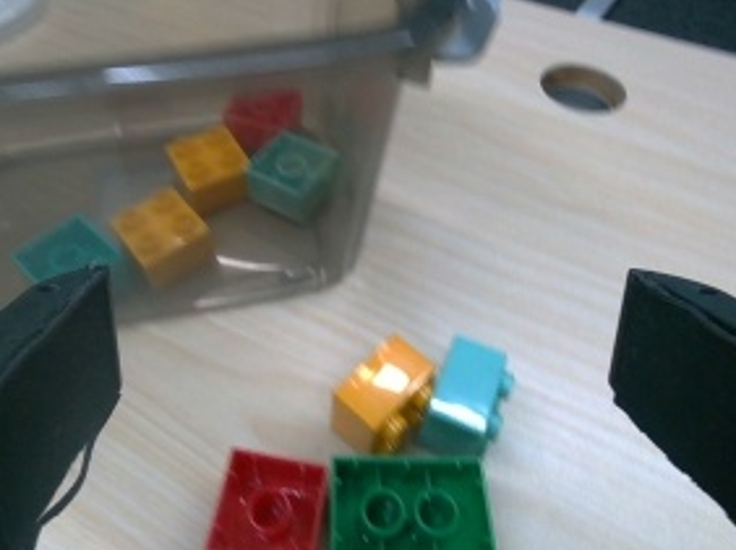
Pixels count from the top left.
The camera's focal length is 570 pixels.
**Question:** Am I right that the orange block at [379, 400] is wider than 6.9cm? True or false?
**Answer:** false

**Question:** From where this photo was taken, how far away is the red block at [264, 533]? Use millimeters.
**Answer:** The red block at [264, 533] sits about 166mm away.

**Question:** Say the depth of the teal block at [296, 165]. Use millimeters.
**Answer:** Looks like 176mm.

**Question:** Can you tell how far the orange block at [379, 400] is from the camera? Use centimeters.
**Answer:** 18.4cm.

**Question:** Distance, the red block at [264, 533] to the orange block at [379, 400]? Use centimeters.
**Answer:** Roughly 5.3cm.

